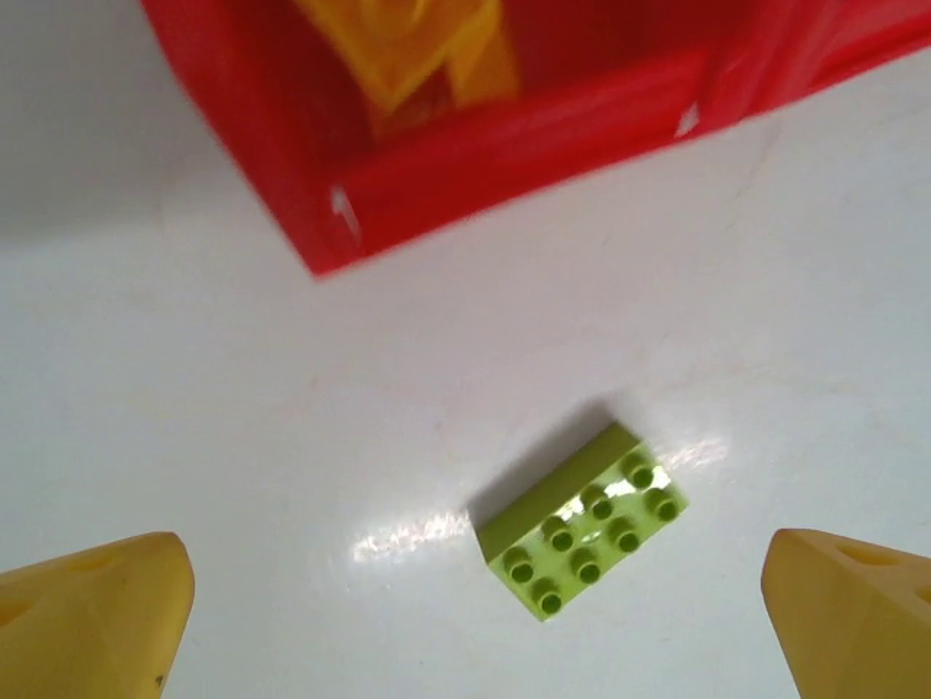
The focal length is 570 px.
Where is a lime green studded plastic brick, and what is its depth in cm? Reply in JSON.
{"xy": [608, 495], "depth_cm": 18.3}
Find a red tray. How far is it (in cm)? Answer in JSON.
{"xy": [629, 79], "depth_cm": 13.2}
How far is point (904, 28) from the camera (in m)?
0.14
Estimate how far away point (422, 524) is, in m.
0.20
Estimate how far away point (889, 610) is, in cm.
6.7
